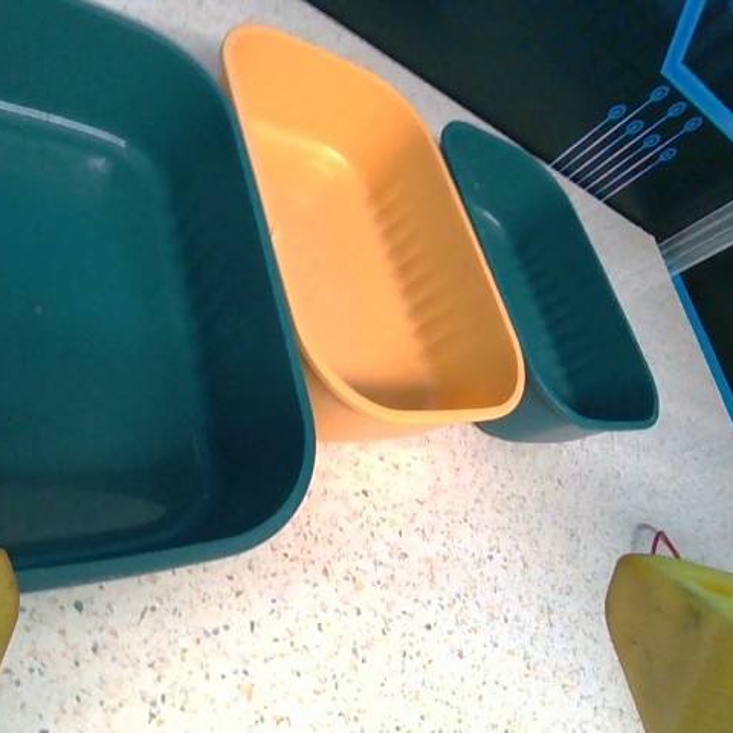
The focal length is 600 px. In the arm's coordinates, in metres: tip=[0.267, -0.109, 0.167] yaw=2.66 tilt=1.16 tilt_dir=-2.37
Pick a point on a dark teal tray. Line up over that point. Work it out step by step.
Dark teal tray: at (272, 384)
Where the gripper would land: (42, 669)
Offset right in the picture ~ 0.050 m
Offset up in the picture ~ 0.104 m
Picture right, in the arm's axes = (cos(yaw), sin(yaw)) = (cos(2.66), sin(2.66)) = (-0.886, 0.463)
Picture up, in the arm's axes = (-sin(yaw), cos(yaw)) = (-0.463, -0.886)
Move = offset right * picture right + offset up * picture up = 0.050 * (-0.886, 0.463) + 0.104 * (-0.463, -0.886) = (-0.092, -0.069) m
Goal = tip + move = (0.267, -0.109) + (-0.092, -0.069) = (0.175, -0.178) m
Distance to move = sqrt((-0.092)**2 + (-0.069)**2) = 0.115 m
Already lined up (within 0.02 m)? 0.115 >= 0.02, so no
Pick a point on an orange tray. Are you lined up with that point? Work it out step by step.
Orange tray: at (377, 260)
Where the gripper would land: (42, 669)
Offset right in the picture ~ 0.155 m
Offset up in the picture ~ 0.264 m
Picture right, in the arm's axes = (cos(yaw), sin(yaw)) = (cos(2.66), sin(2.66)) = (-0.886, 0.463)
Picture up, in the arm's axes = (-sin(yaw), cos(yaw)) = (-0.463, -0.886)
Move = offset right * picture right + offset up * picture up = 0.155 * (-0.886, 0.463) + 0.264 * (-0.463, -0.886) = (-0.260, -0.162) m
Goal = tip + move = (0.267, -0.109) + (-0.260, -0.162) = (0.007, -0.271) m
Distance to move = sqrt((-0.260)**2 + (-0.162)**2) = 0.306 m
Lined up (within 0.02 m)? 0.306 >= 0.02, so no
